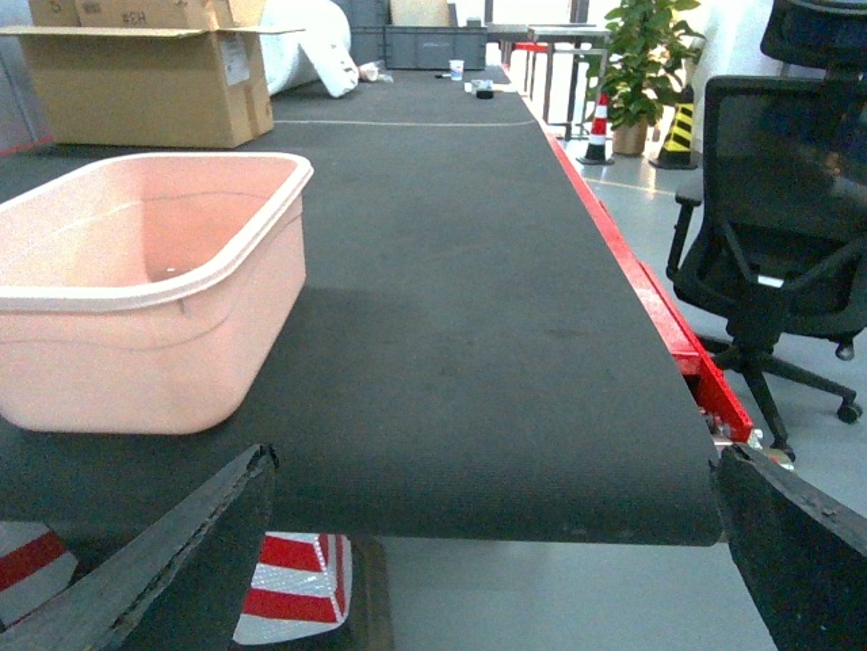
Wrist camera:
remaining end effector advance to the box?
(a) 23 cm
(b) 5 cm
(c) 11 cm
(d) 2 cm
(a)
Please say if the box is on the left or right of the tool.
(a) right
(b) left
(b)
